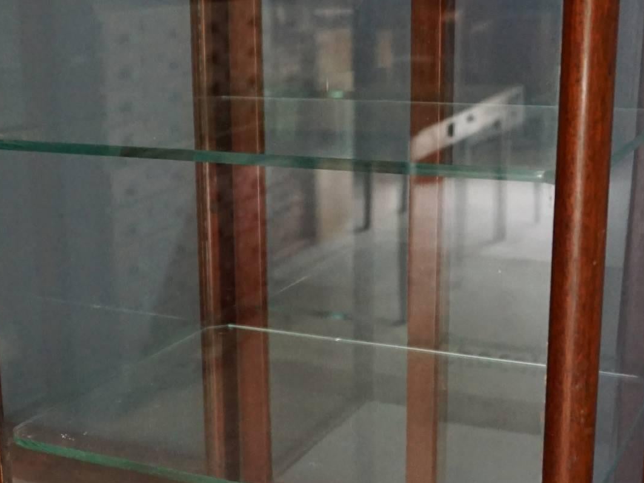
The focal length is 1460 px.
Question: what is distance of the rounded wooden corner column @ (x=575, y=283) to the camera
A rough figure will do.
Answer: The camera is 24 in from the rounded wooden corner column @ (x=575, y=283).

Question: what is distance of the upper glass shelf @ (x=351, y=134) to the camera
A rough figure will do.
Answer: The camera is 34 in from the upper glass shelf @ (x=351, y=134).

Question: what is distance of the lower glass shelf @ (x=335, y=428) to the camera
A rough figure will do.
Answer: The camera is 34 in from the lower glass shelf @ (x=335, y=428).

